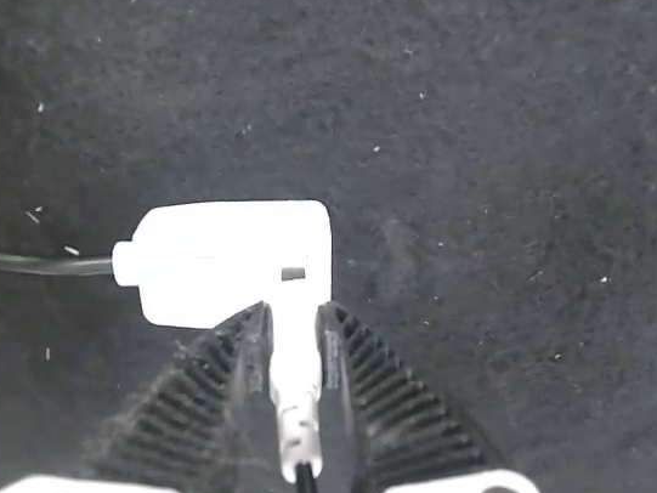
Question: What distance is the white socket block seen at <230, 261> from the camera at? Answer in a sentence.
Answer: The z-distance from the camera to the white socket block seen at <230, 261> is 5.5 inches.

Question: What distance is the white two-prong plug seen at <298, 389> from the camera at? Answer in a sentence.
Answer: The z-distance from the camera to the white two-prong plug seen at <298, 389> is 4.4 inches.

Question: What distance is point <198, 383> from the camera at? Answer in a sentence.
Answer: The z-distance from the camera to point <198, 383> is 3.9 inches.

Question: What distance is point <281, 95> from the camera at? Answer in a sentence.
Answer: The z-distance from the camera to point <281, 95> is 5.0 inches.

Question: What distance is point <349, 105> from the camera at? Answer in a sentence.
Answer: The z-distance from the camera to point <349, 105> is 5.1 inches.

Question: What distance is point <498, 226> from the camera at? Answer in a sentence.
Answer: The z-distance from the camera to point <498, 226> is 5.7 inches.

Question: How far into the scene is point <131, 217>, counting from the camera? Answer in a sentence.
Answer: The camera sees point <131, 217> at a depth of 5.6 inches.

